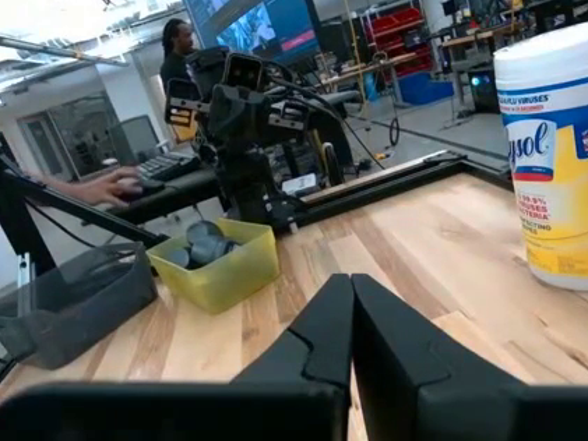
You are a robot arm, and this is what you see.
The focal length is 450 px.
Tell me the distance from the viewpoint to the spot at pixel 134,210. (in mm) 1107mm
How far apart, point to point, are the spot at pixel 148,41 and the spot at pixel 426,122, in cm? 332.5cm
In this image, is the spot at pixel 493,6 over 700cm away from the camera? No
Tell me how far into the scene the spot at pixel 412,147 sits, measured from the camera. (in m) 4.465m
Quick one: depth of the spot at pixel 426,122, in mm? 5253mm
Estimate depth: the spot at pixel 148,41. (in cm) 513.8cm
